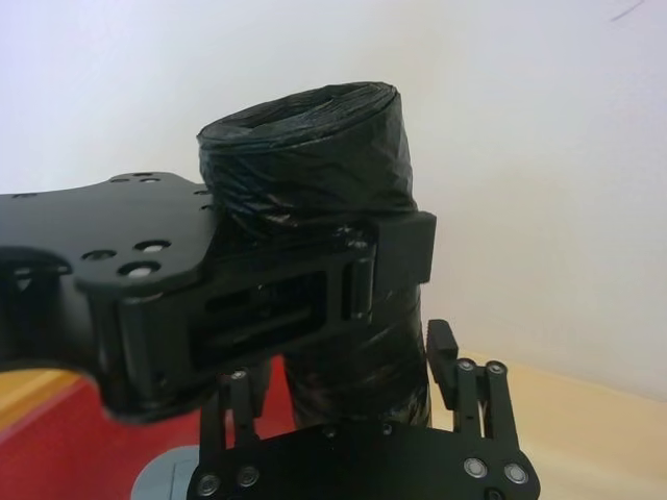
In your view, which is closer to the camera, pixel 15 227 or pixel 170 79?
pixel 15 227

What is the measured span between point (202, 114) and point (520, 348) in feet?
1.389

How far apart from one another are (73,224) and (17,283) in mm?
16

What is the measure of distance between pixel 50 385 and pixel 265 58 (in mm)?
337

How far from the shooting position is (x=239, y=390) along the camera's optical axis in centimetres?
14.1

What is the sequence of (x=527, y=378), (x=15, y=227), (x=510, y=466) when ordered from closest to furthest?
(x=15, y=227) < (x=510, y=466) < (x=527, y=378)

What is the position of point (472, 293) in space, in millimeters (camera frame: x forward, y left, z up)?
(413, -139, -44)

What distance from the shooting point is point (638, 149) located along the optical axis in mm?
317

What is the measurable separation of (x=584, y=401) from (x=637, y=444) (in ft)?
0.179

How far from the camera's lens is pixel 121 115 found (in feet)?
1.651

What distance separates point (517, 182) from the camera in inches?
14.21

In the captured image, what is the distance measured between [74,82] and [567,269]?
24.02 inches

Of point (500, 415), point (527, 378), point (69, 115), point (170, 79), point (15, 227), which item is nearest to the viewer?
point (15, 227)

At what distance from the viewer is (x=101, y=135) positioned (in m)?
0.527

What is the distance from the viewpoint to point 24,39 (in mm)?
529

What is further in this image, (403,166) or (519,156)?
(519,156)

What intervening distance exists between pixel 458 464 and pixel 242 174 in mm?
88

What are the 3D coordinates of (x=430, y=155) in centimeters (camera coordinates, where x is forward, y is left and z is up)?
(37.9, -8.9, 8.8)

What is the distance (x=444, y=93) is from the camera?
35.6 centimetres

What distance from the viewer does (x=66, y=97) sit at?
532 mm

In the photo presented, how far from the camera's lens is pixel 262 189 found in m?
0.093

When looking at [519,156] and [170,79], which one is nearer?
[519,156]

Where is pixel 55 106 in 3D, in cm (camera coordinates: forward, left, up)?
(54.5, 37.5, 19.3)
